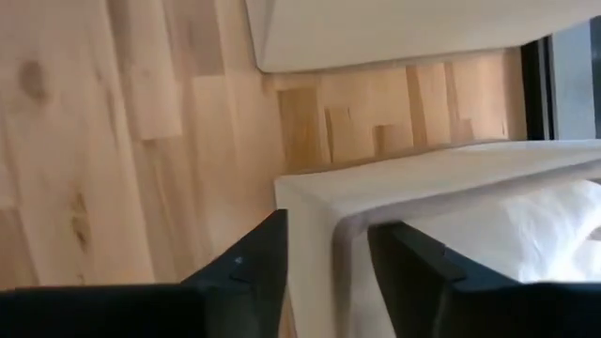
Query: Tell me how far into the scene the spot at pixel (411,207) sits, measured from the camera. Use a full sentence.
Result: Measured from the camera, the spot at pixel (411,207) is 0.098 meters away.
Query: What's the straight distance from the spot at pixel (94,21) over to the spot at pixel (132,177)? Use a full sentence.
Result: The real-world distance between the spot at pixel (94,21) and the spot at pixel (132,177) is approximately 0.139 meters.
Query: The spot at pixel (121,168): less than 0.64 meters from camera? Yes or no?
Result: yes
Query: Which is farther away in this picture, the spot at pixel (94,21) or the spot at pixel (477,69)? Use a full sentence.
Result: Of the spot at pixel (94,21) and the spot at pixel (477,69), the one farther from the camera is the spot at pixel (477,69).
